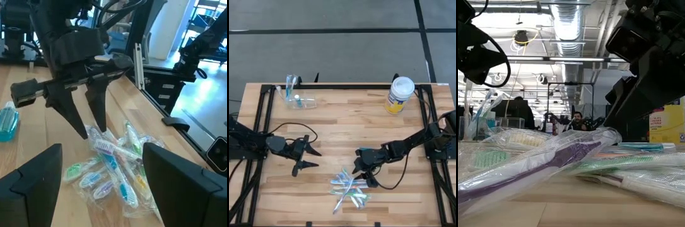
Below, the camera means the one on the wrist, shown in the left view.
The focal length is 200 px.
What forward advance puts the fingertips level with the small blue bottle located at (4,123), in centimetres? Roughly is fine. about 20 cm
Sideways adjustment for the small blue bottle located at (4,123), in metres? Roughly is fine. left 0.14 m
